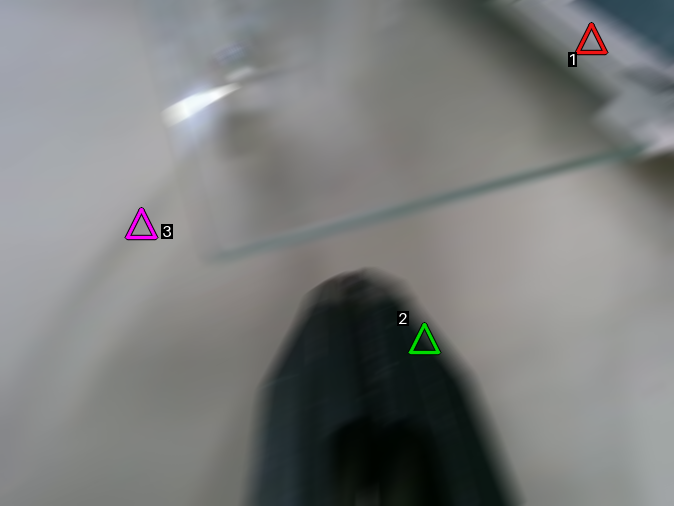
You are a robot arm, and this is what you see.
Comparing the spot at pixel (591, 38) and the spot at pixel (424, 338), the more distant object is the spot at pixel (591, 38).
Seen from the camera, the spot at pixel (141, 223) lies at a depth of 0.140 m.
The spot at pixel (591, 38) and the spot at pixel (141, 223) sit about 0.170 m from each other.
